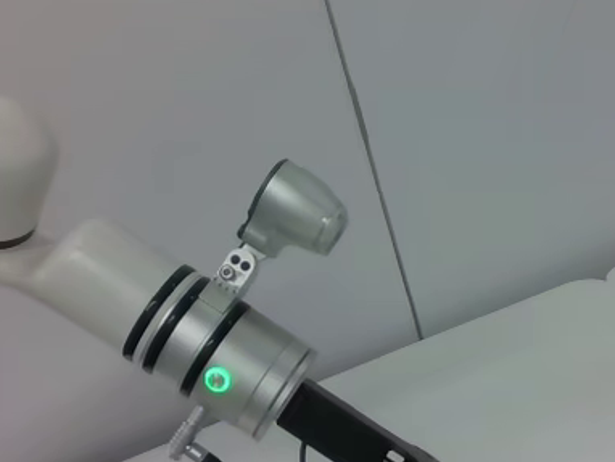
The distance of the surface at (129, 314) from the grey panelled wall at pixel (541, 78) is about 18.3 inches.
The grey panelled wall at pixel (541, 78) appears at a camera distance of 31.5 inches.
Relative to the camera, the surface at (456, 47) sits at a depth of 30.6 inches.
